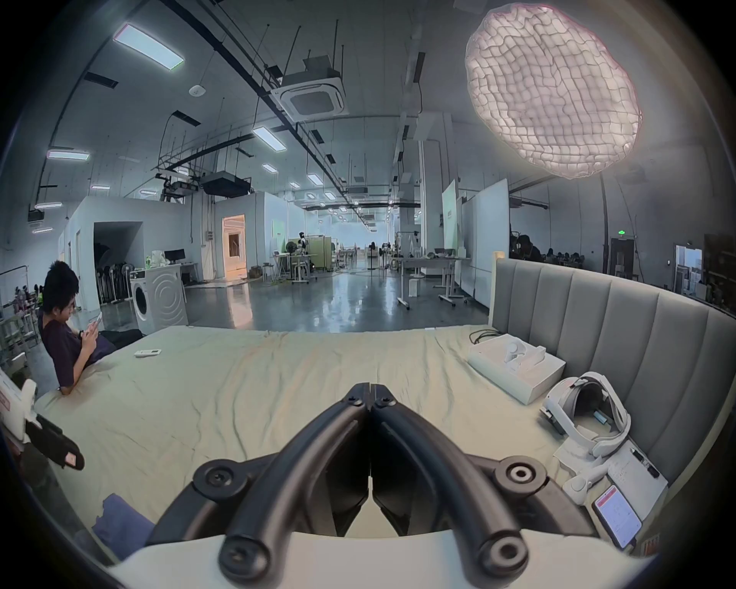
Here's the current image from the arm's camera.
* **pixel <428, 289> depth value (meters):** 4.535
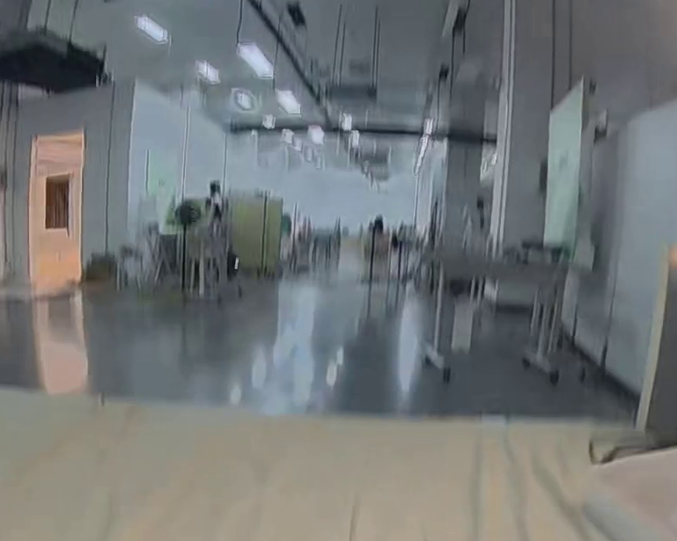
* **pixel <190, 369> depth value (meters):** 3.052
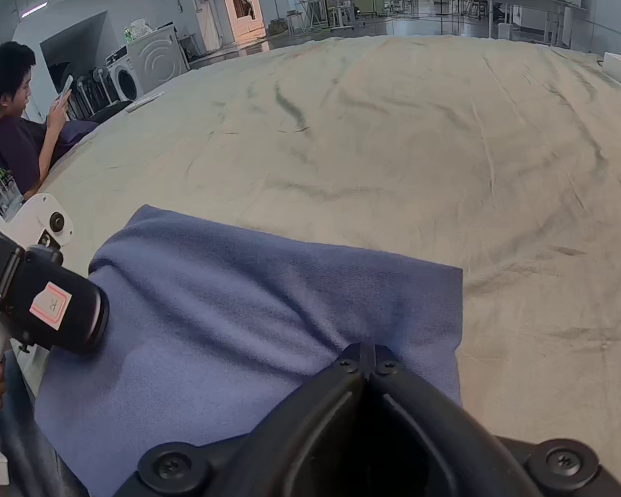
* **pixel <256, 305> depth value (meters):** 0.119
